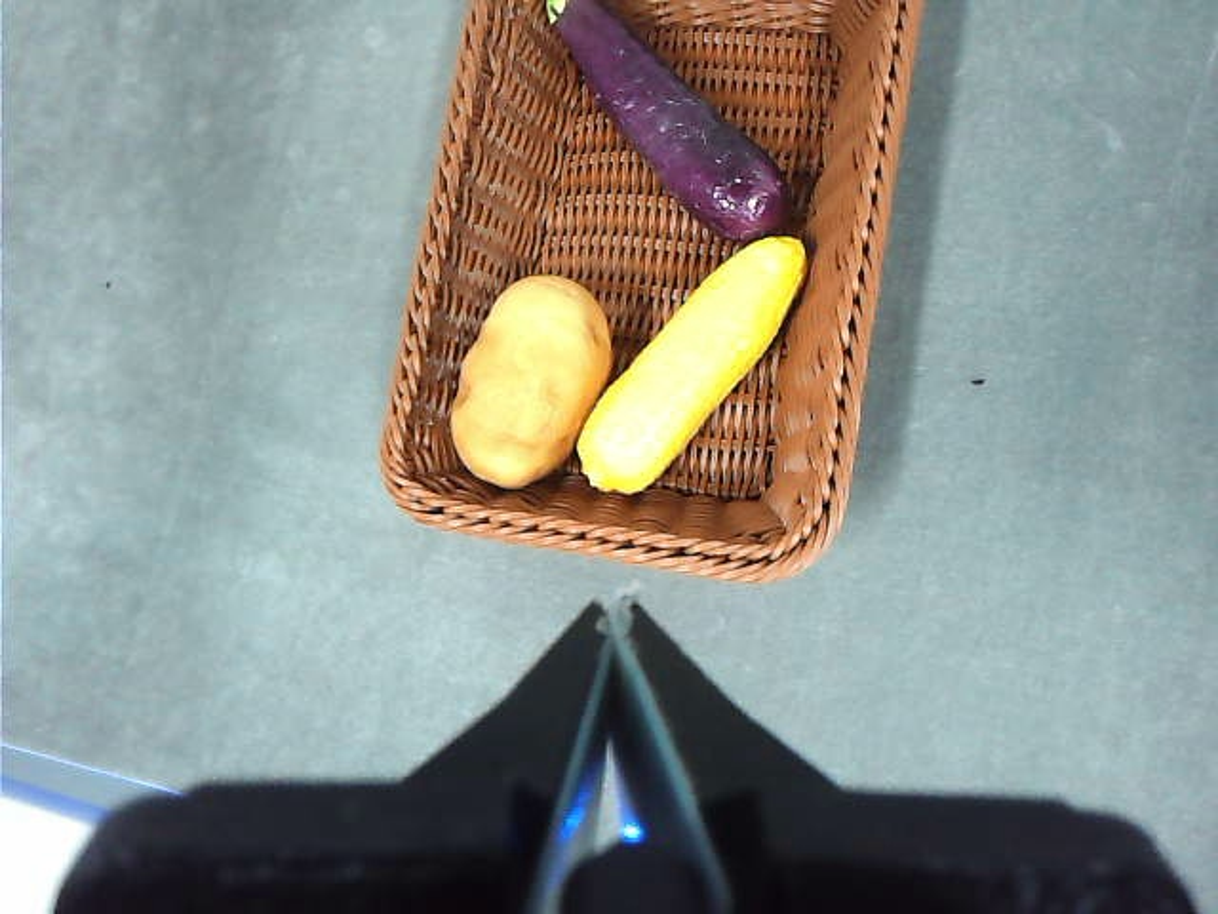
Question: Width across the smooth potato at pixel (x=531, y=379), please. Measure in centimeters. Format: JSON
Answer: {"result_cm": 5.6}

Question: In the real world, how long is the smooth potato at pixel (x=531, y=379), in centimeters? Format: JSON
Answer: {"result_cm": 9.1}

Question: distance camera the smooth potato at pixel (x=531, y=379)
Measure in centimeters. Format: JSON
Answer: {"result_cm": 34.8}

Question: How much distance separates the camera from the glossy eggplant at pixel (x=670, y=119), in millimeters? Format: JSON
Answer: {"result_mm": 370}

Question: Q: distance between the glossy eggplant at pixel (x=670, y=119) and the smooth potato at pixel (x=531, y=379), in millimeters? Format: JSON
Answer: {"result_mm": 130}

